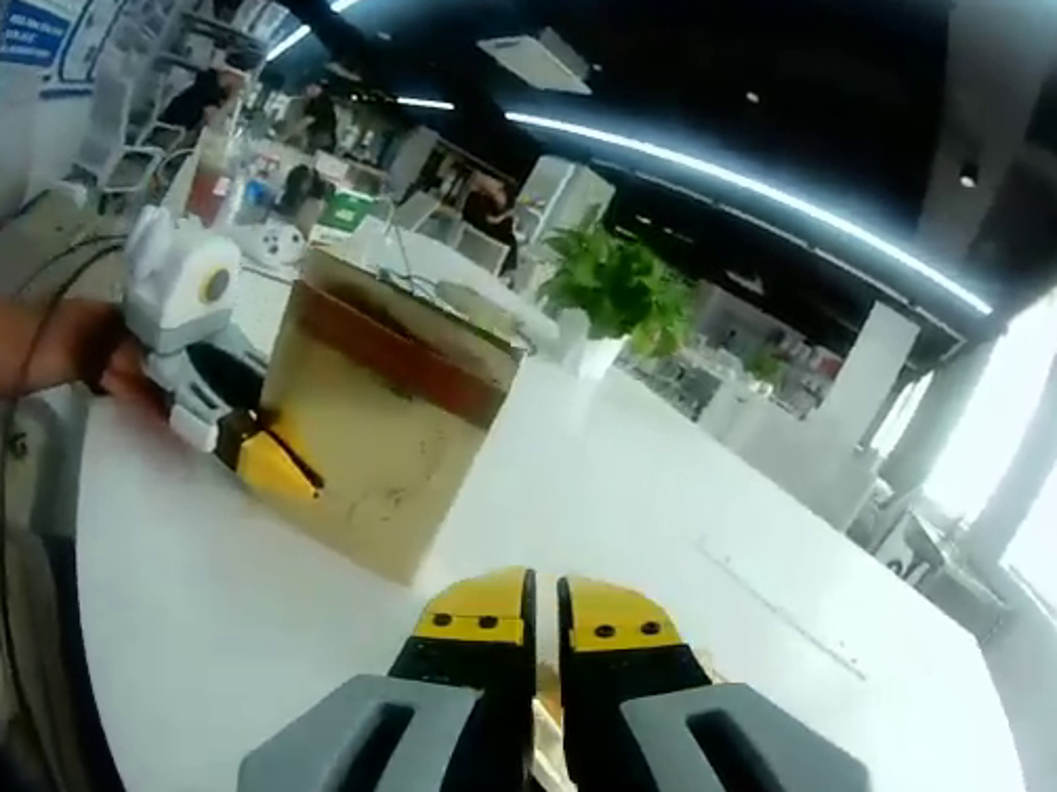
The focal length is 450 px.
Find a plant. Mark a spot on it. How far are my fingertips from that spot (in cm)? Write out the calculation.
Where the fingertips would meet: pixel (599, 542), depth ≈ 12.8 cm
Plant: pixel (612, 278), depth ≈ 86.0 cm
Ahead = object depth - fingertip depth = 86.0 - 12.8 = 73.2 cm
Right of the fingertips ≈ 8.6 cm
Down from the fingertips ≈ -21.4 cm
Total distance = √(ahead² + right² + down²) = √(73.2² + 8.6² + (-21.4)²) = 76.7 cm
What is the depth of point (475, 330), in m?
0.208
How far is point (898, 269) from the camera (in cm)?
368.8
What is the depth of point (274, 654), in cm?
14.6
